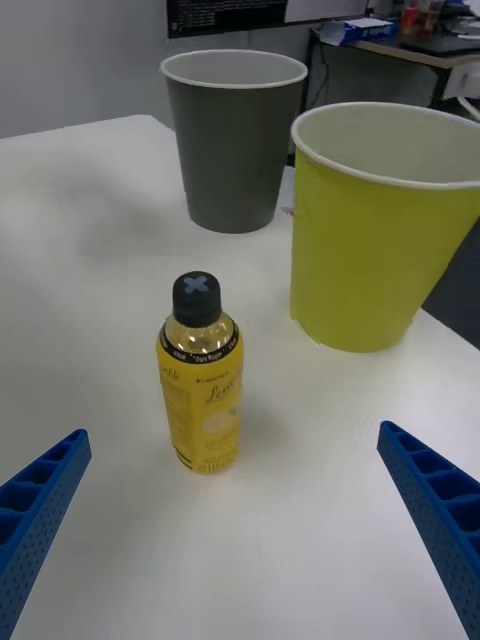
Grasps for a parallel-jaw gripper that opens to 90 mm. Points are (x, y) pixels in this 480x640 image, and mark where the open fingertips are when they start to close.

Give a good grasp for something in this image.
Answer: [[145, 336], [253, 330]]

